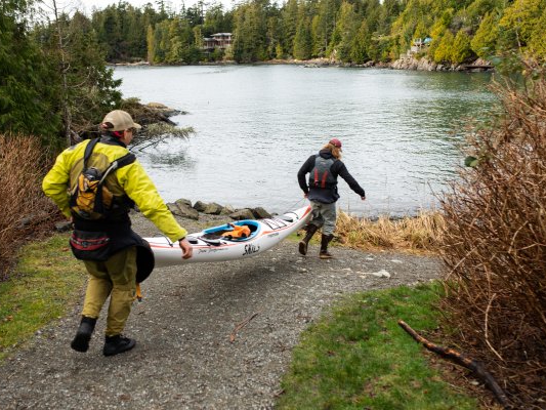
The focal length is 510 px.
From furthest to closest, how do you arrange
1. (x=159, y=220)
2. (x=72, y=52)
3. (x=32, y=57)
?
(x=72, y=52) > (x=32, y=57) > (x=159, y=220)

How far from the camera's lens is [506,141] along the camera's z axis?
16.2 feet

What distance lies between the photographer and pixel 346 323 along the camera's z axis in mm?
6671

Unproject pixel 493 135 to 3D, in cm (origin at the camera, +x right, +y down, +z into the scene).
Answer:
(228, -71, 525)

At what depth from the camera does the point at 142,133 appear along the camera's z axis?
34827 millimetres

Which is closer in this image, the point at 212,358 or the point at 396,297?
the point at 212,358

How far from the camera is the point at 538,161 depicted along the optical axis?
4379 millimetres

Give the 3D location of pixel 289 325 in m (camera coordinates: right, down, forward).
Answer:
(0.22, 1.59, 6.70)

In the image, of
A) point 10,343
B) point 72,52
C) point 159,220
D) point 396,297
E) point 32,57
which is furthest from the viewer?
point 72,52

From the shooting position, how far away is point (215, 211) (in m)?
18.6

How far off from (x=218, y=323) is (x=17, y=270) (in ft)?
14.0

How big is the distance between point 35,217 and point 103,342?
7.13 metres

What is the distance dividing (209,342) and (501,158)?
392cm

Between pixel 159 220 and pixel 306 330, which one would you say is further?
pixel 306 330

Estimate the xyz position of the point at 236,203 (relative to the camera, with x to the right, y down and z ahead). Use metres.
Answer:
(-1.61, -0.07, 22.21)

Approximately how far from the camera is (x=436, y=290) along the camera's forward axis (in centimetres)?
753

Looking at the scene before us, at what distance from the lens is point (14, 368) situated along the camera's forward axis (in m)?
5.55

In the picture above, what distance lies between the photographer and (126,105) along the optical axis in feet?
127

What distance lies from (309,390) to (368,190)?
19.2m

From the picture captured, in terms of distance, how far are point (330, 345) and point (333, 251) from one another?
548cm

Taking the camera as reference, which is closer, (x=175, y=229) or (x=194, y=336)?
(x=175, y=229)

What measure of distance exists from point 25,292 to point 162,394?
12.6 ft

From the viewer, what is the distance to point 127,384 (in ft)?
17.2
